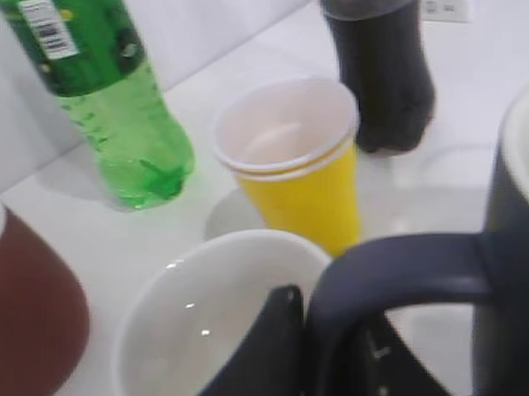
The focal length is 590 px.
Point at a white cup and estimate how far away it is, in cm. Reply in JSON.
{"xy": [193, 313], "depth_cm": 22.7}
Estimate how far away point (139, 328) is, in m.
0.207
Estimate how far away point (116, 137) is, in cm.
35.1
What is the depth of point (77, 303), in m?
0.298
